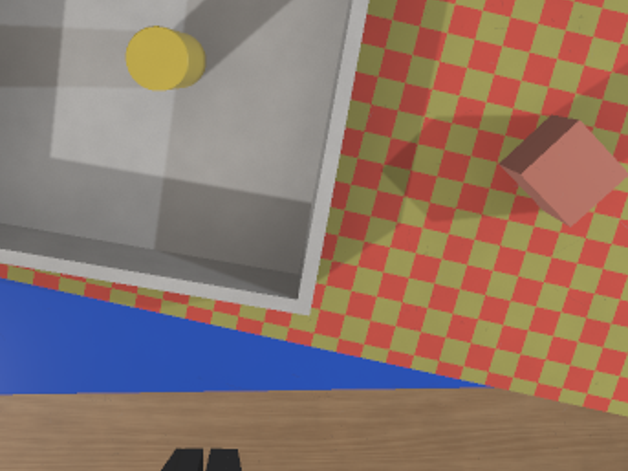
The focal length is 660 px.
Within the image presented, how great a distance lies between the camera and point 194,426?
1174 mm

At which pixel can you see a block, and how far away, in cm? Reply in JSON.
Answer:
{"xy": [564, 169], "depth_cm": 32.4}

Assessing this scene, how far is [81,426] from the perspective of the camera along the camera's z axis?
1.172 metres

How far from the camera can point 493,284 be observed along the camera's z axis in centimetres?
37.8

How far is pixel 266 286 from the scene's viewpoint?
0.341 meters

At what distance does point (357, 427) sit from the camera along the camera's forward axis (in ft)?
3.864

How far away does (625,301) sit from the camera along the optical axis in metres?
0.381

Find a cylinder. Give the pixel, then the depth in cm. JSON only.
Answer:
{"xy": [165, 59], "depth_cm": 29.0}

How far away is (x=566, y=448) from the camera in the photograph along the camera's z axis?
3.907ft

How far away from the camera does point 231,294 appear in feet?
1.083
